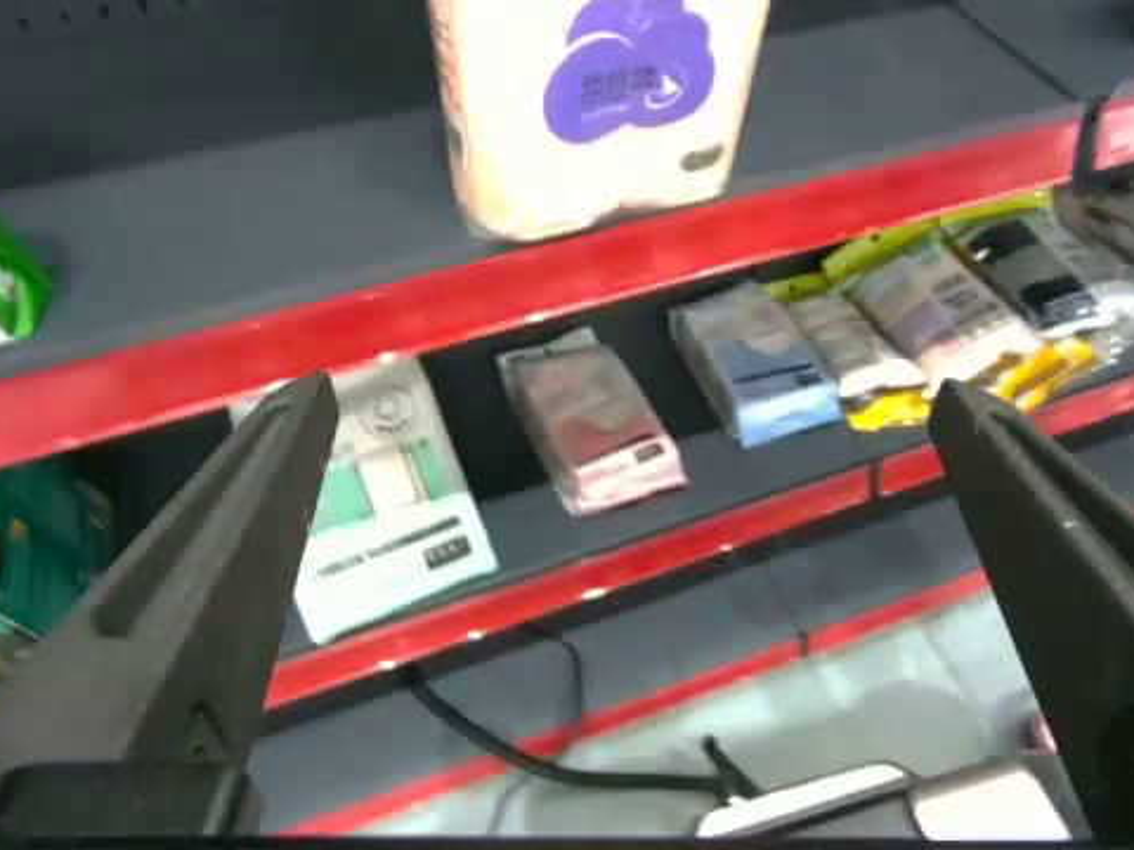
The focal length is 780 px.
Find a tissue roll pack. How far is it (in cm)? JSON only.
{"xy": [594, 86], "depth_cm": 34.0}
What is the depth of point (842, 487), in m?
0.816
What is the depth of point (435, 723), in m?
1.013
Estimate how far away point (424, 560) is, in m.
0.701
